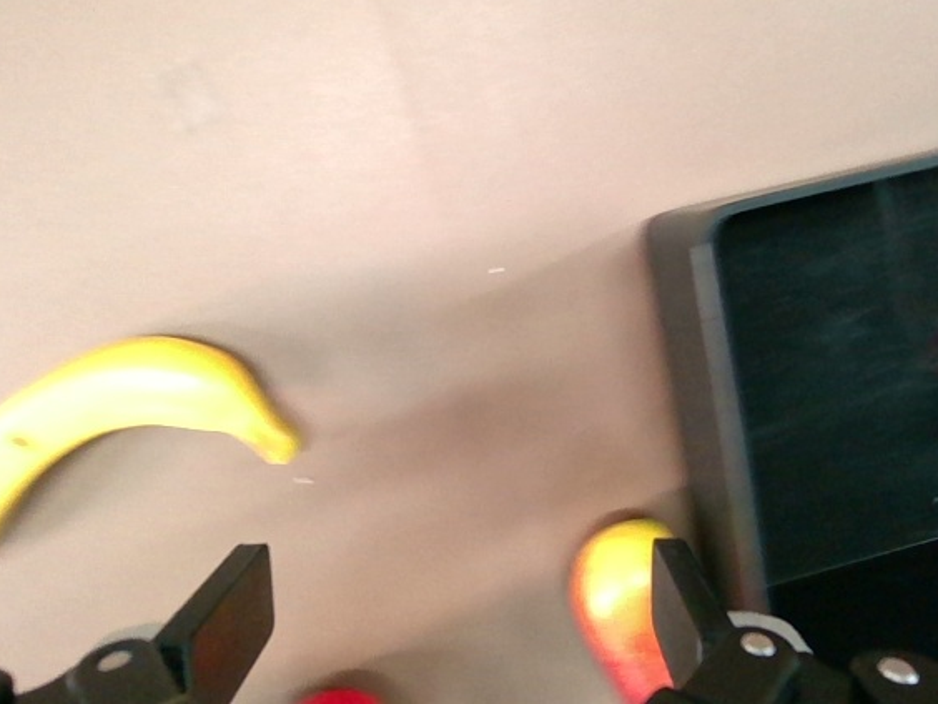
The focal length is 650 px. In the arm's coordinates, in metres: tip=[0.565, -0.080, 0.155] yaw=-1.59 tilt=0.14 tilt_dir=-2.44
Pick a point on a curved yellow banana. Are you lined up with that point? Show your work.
Curved yellow banana: pixel (155, 380)
Spot straight below the gripper: (454, 375)
Gap right in the picture ≈ -0.129 m
Gap up in the picture ≈ 0.013 m
Picture right, in the arm's axes = (cos(yaw), sin(yaw)) = (cos(-1.59), sin(-1.59)) = (-0.019, -1.000)
Picture up, in the arm's axes = (-sin(yaw), cos(yaw)) = (1.000, -0.019)
Move = gap right · picture right + gap up · picture up = -0.129 · (-0.019, -1.000) + 0.013 · (1.000, -0.019) = (0.015, 0.129) m
Goal = tip + move = (0.565, -0.080) + (0.015, 0.129) = (0.580, 0.049) m
Length of the move = √(0.015² + 0.129²) = 0.130 m
Lined up (within 0.02 m)? 0.130 ≥ 0.02, so no
